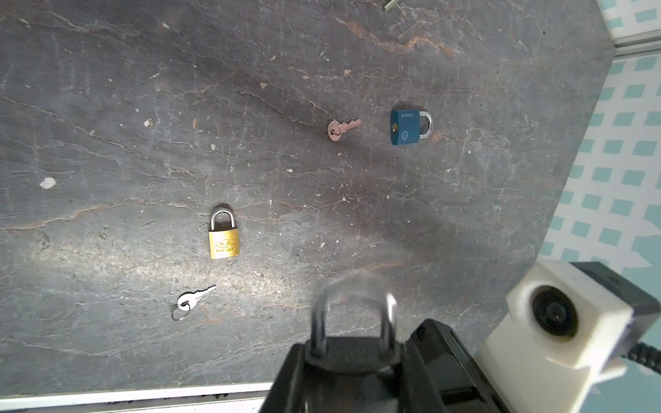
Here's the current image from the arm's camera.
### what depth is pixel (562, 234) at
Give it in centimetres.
Close to 59.1 cm.

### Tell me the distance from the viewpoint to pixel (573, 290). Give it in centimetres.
Approximately 10.4 cm.

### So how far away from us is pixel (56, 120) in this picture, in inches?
Approximately 7.8 in.

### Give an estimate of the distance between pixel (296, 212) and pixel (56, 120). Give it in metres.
It's about 0.187 m.

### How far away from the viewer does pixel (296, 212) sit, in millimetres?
I'd say 291 mm.

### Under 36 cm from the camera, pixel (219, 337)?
Yes

